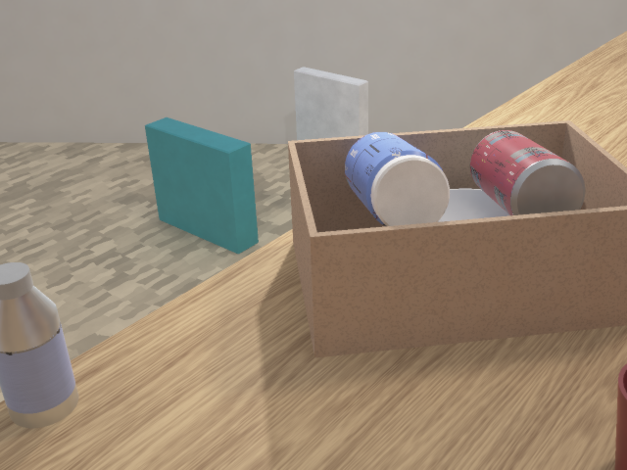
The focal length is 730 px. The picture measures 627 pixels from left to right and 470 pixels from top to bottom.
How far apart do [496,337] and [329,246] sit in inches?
7.16

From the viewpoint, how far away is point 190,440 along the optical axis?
550 millimetres

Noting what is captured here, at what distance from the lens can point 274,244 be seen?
2.628ft

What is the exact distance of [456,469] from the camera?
51.6 cm

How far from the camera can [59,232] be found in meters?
2.596

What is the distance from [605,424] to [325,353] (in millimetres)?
229

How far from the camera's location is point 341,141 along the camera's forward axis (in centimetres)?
74.4

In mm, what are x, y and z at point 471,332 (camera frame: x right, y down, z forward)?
(138, 85, 636)

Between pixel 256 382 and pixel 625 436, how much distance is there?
28.3 centimetres

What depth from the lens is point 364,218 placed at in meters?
0.791

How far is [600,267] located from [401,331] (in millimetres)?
178

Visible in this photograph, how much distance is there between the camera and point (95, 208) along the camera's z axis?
2.753 metres

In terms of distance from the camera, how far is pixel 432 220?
0.621 m

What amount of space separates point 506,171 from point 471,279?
10.3 centimetres

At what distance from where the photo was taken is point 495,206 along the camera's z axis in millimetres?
745

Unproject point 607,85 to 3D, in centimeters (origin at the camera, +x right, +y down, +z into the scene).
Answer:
(50.0, -25.4, 123.1)

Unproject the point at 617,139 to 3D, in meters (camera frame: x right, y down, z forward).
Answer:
(0.431, -0.135, 1.027)
